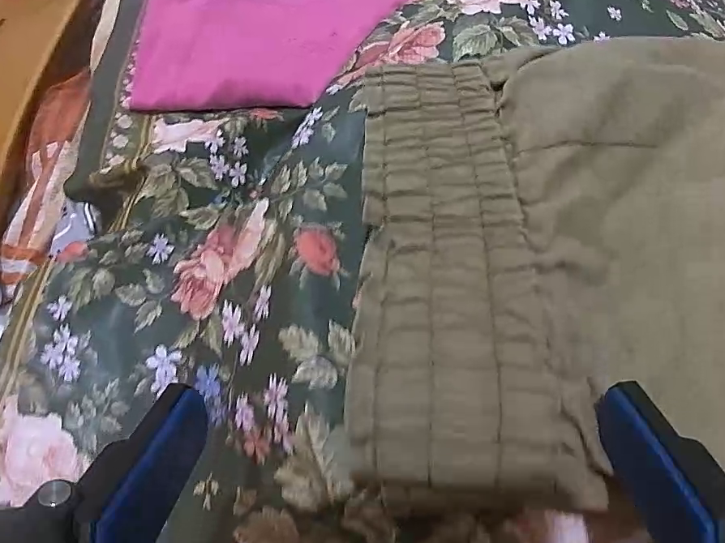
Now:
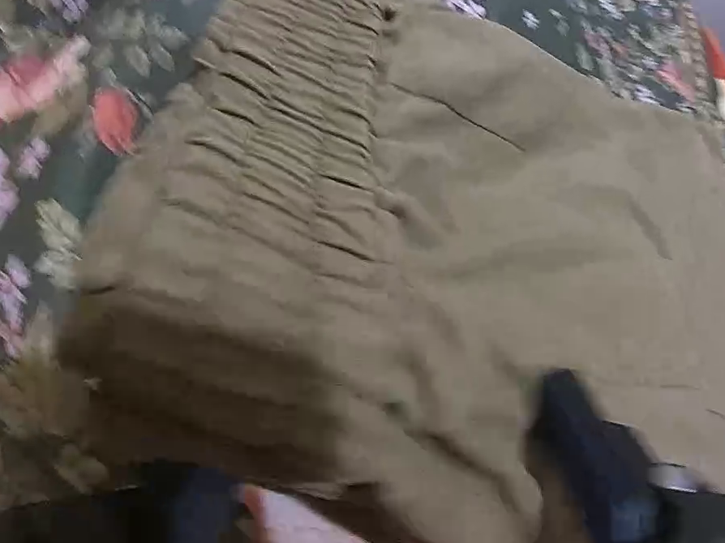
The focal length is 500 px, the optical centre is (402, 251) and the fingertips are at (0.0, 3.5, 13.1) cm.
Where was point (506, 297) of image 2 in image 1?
[674, 298]
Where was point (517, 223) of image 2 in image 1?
[669, 218]
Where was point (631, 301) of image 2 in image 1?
out of view
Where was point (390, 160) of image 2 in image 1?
[544, 222]
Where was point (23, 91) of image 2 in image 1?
[230, 257]
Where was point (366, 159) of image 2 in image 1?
[524, 234]
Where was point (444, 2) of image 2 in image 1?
[536, 39]
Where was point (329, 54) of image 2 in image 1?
[465, 151]
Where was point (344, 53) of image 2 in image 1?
[476, 144]
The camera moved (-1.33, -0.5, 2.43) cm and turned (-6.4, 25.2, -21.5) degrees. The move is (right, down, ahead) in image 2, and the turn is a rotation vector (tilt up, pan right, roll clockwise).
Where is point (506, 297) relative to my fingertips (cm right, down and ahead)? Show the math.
Same point in image 1: (674, 298)
Lens distortion: too large to triangulate
Depth ~ 12.7 cm
Right of the camera = (x - centre x) * depth / focal length = (506 - 402) * 12.7 / 500 = 2.6 cm
Down from the camera = (y - centre y) * depth / focal length = (297 - 251) * 12.7 / 500 = 1.2 cm
Offset = (right, down, depth) - fingertips = (2.6, 1.2, 12.7) - (0.0, 3.5, 13.1) = (2.6, -2.3, -0.4) cm
If I closed now, would that point be between the fingertips? no
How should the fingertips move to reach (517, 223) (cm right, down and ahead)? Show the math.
Same point in image 1: (669, 218)
Lens distortion: too large to triangulate
Depth ~ 14.8 cm
Right of the camera = (x - centre x) * depth / focal length = (517 - 402) * 14.8 / 500 = 3.4 cm
Down from the camera = (y - centre y) * depth / focal length = (223 - 251) * 14.8 / 500 = -0.8 cm
Offset = (right, down, depth) - fingertips = (3.4, -0.8, 14.8) - (0.0, 3.5, 13.1) = (3.4, -4.3, 1.7) cm
If I closed now, would that point be between the fingertips? no
